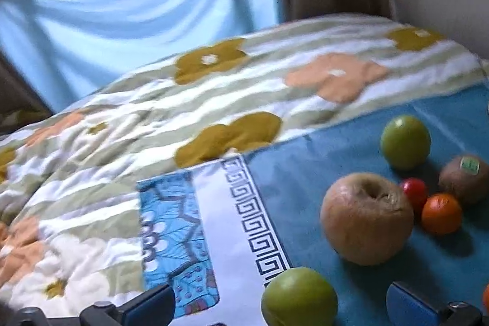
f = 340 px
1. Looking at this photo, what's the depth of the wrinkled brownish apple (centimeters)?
23.1
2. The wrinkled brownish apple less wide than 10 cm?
Yes
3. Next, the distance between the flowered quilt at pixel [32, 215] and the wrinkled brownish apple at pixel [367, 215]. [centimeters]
86.3
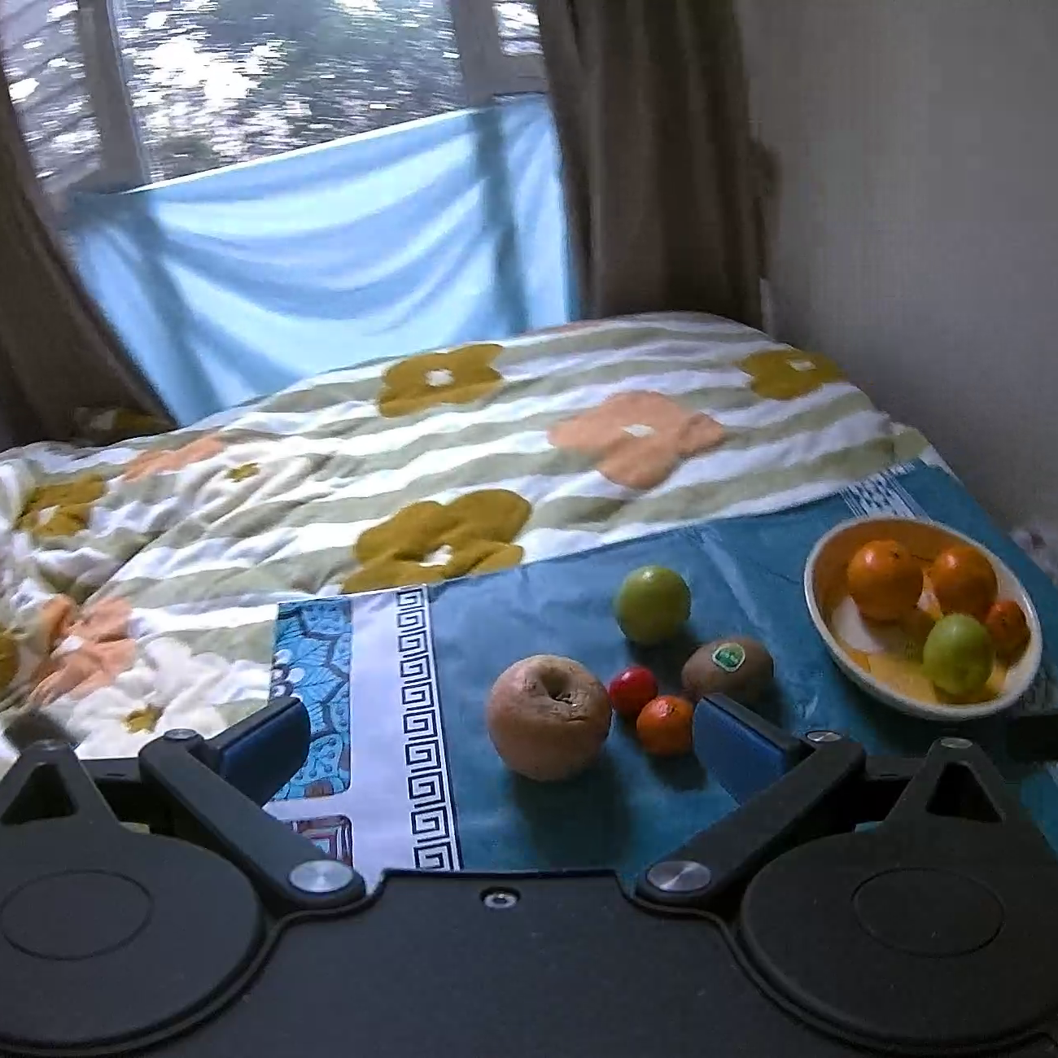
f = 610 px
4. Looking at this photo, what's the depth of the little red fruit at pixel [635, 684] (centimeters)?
37.0
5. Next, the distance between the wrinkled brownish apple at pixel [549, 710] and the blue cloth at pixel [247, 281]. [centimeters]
154.6
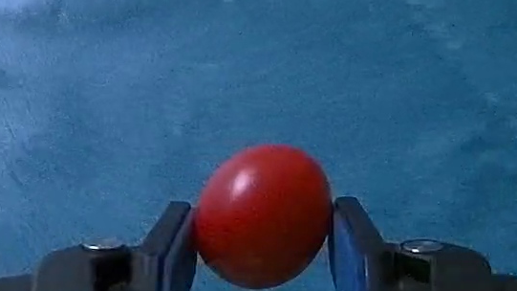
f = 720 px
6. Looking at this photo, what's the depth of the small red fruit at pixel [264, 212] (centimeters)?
13.9
